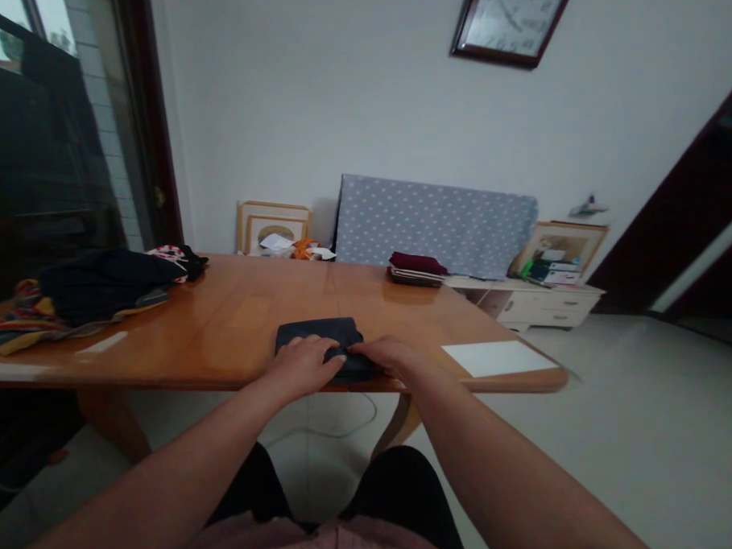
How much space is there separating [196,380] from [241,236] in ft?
5.179

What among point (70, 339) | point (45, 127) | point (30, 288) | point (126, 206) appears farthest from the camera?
point (45, 127)

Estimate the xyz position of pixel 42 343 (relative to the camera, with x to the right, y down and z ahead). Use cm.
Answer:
(-60.6, 17.0, 41.1)

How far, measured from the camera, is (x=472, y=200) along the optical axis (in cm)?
168.4

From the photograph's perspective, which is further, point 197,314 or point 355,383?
point 197,314

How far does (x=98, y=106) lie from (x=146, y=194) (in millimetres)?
486

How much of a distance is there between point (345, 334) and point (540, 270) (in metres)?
2.211

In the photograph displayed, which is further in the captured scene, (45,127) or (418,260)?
(45,127)

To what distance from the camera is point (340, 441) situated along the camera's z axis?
0.981 meters

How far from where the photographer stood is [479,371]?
51.0 cm

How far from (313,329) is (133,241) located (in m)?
1.662

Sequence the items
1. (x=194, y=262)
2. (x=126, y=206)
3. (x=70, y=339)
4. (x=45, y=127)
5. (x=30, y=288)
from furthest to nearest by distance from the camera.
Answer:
(x=45, y=127)
(x=126, y=206)
(x=194, y=262)
(x=30, y=288)
(x=70, y=339)

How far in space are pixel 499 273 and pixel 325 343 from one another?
199.5 centimetres

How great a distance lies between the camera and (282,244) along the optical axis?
1.650 m

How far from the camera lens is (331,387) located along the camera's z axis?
0.442 metres

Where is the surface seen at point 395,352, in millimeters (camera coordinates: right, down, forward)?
(39, 147, 372)

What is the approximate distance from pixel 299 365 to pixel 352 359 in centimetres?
12.9

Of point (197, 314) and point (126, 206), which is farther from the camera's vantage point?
point (126, 206)

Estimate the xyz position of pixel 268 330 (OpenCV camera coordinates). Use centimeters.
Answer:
(-20.8, 15.7, 52.0)

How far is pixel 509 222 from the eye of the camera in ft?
6.072

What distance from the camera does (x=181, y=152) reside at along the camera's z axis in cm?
137.3

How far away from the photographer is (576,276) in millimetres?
2226

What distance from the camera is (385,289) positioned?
35.64 inches
